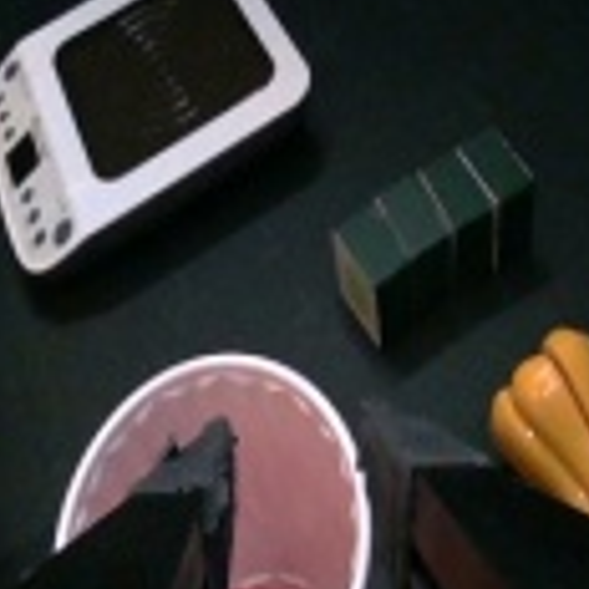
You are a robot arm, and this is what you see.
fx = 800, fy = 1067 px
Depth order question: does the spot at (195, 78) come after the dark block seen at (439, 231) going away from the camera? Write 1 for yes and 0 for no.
1

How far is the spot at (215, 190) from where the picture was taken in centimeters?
46.4cm.

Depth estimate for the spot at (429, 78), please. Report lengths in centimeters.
48.8cm.

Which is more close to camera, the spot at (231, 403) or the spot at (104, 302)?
The spot at (231, 403).

